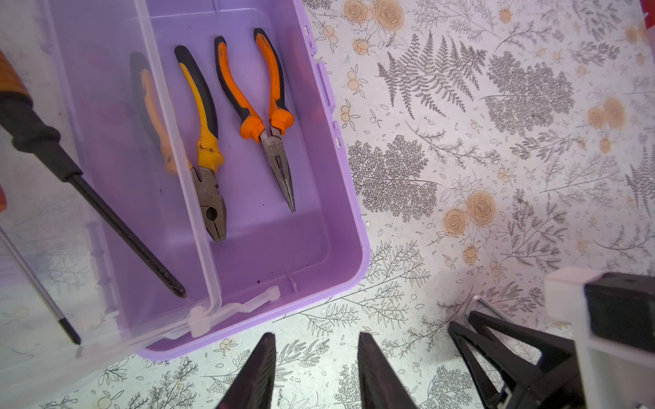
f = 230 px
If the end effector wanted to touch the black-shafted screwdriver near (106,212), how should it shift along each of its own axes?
left 0.111 metres; up 0.034 metres; forward 0.050 metres
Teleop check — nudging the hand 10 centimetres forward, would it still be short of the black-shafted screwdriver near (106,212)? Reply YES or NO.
NO
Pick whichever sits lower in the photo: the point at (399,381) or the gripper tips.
the point at (399,381)
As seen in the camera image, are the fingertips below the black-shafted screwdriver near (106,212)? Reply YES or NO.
YES
